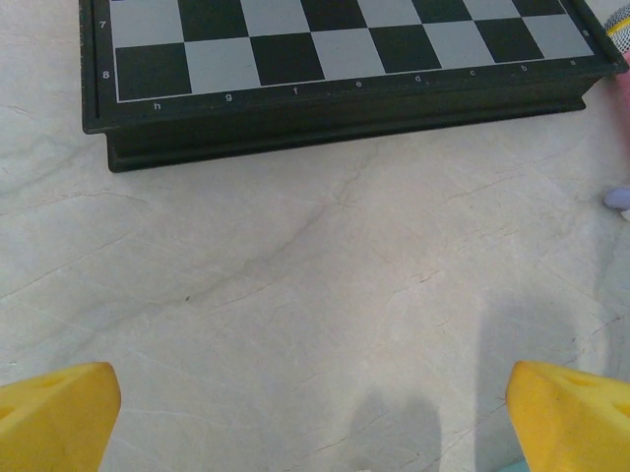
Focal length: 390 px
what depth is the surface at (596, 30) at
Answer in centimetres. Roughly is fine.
Roughly 28 centimetres from the viewpoint.
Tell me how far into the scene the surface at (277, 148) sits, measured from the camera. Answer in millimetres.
257 millimetres from the camera.
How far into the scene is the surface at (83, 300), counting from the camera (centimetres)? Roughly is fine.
21 centimetres or so.
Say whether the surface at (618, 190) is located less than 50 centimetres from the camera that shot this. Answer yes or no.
Yes.
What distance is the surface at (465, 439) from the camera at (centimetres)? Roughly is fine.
The camera is 20 centimetres from the surface at (465, 439).
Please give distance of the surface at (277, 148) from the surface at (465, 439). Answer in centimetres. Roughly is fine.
Just about 20 centimetres.
